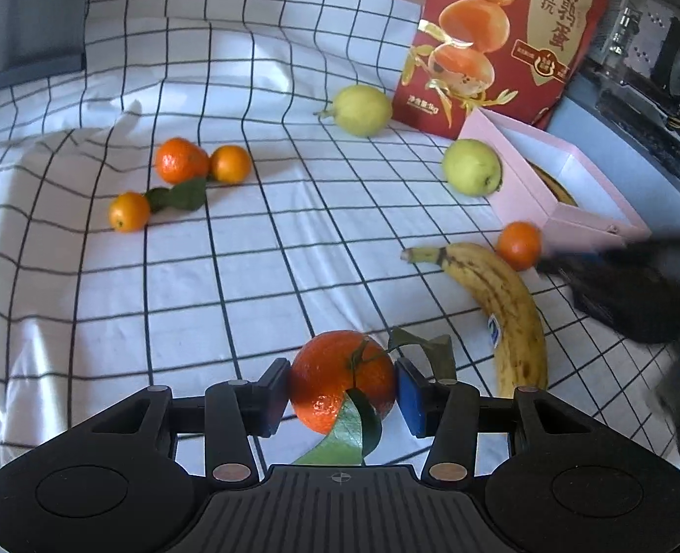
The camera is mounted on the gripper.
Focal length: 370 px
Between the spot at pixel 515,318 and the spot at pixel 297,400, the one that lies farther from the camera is the spot at pixel 515,318.
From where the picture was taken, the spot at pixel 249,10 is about 34.0cm away.
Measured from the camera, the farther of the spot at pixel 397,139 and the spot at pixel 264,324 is the spot at pixel 397,139.
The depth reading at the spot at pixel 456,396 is 9.1cm.
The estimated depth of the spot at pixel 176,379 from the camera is 17.1cm.
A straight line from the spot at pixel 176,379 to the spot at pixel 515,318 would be 20.3cm long.
